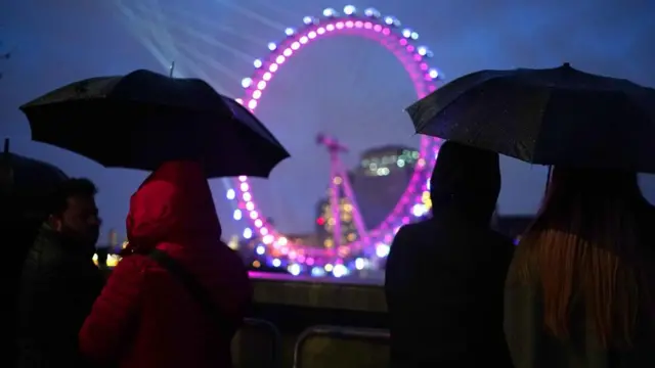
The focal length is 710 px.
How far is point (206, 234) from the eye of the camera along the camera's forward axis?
8.86 ft

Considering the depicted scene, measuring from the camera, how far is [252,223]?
16.2m

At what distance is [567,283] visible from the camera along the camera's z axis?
2062 mm

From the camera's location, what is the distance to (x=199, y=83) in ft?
12.1

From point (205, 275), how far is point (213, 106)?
110 centimetres

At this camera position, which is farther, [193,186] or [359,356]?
[359,356]

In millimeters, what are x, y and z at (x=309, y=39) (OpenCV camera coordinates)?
(-418, -3382, 16656)

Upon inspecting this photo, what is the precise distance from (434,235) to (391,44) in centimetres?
1461

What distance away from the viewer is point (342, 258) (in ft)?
68.9

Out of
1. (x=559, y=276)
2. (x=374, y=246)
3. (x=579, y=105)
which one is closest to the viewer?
(x=559, y=276)

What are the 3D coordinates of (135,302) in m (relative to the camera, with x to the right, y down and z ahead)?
(-0.67, 0.41, 2.49)

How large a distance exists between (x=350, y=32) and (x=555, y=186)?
1509cm

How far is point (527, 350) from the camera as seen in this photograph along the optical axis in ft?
6.85

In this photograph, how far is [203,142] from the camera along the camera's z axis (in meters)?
3.92

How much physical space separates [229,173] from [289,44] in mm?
12537

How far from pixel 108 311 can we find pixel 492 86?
1609 mm

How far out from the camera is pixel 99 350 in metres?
2.53

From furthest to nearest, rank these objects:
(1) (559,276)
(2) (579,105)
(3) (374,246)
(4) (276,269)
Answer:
(3) (374,246), (4) (276,269), (2) (579,105), (1) (559,276)

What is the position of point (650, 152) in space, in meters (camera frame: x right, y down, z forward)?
(1.08, -0.10, 2.38)

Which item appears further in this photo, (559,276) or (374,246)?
(374,246)

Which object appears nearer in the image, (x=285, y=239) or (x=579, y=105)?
(x=579, y=105)

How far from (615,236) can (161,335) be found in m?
1.56

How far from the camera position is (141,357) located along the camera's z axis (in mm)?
2547
